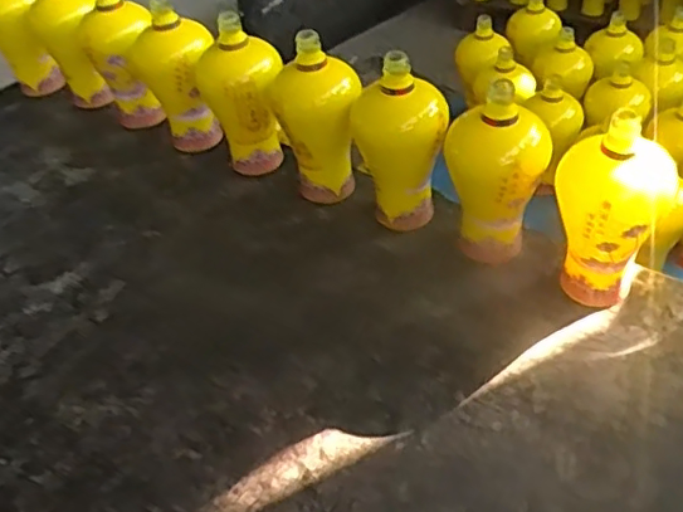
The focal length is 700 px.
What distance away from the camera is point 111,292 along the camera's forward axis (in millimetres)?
883

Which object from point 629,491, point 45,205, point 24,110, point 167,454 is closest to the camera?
point 629,491

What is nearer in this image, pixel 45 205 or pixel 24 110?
pixel 45 205

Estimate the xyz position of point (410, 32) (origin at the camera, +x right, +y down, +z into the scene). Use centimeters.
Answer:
(25.4, -82.2, 255.8)

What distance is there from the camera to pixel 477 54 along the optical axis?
138.0 cm

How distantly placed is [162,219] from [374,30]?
1.779 m

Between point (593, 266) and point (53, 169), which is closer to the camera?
point (593, 266)

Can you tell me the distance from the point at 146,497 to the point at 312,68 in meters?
0.494

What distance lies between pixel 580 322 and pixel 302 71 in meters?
0.428

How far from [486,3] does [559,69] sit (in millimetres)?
1357

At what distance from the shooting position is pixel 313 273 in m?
0.859

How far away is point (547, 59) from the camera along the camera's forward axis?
1.295 meters

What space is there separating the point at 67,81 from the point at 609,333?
937mm

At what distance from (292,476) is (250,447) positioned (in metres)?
0.058

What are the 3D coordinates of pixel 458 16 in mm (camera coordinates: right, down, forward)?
(432, -882, 2562)

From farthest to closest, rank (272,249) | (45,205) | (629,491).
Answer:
(45,205) > (272,249) > (629,491)

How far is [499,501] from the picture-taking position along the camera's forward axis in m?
0.605

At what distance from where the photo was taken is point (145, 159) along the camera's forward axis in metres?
1.087

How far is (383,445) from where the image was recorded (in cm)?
66.8

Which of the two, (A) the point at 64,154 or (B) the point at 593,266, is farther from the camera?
(A) the point at 64,154

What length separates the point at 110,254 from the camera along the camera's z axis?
3.057 ft

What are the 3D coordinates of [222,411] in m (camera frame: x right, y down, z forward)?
(-0.119, 0.156, 0.716)

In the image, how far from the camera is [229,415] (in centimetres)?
71.4
